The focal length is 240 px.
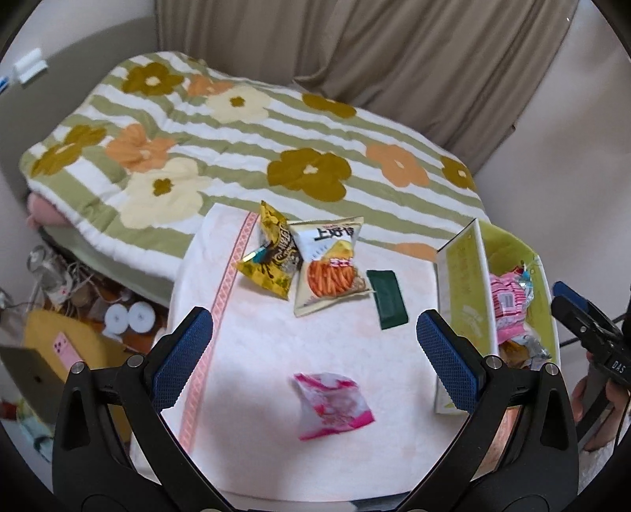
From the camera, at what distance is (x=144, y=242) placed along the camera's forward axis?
1.487 ft

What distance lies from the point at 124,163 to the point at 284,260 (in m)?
0.61

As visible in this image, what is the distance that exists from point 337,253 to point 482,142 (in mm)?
1402

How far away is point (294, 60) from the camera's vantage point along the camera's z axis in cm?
104.7

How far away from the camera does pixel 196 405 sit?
0.706 feet

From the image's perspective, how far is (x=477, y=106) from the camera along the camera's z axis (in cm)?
101.0

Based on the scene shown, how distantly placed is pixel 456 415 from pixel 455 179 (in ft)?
3.44

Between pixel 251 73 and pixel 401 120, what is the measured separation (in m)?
0.92

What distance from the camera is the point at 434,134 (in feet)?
4.15

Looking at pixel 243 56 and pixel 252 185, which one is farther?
pixel 243 56

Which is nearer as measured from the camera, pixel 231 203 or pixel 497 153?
pixel 231 203

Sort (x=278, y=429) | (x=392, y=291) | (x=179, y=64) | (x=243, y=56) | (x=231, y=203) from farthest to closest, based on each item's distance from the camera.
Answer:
(x=243, y=56)
(x=179, y=64)
(x=231, y=203)
(x=392, y=291)
(x=278, y=429)

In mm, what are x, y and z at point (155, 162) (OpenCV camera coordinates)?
(-481, -239, 591)

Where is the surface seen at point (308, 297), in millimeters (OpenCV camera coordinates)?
(-8, 72, 310)

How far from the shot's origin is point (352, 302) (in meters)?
0.35

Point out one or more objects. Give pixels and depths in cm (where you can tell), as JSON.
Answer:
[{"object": "green-striped flowered quilt", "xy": [245, 150], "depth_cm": 72.8}, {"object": "yellow bag", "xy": [274, 256], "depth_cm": 31.2}, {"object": "dark green bar", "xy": [387, 299], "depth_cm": 35.9}, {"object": "white table", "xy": [256, 355], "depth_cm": 27.4}, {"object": "pink phone", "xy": [65, 353]}, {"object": "pink-white packet", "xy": [333, 406], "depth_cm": 22.5}]

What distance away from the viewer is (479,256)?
0.30 meters

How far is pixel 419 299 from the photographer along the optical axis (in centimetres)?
38.2
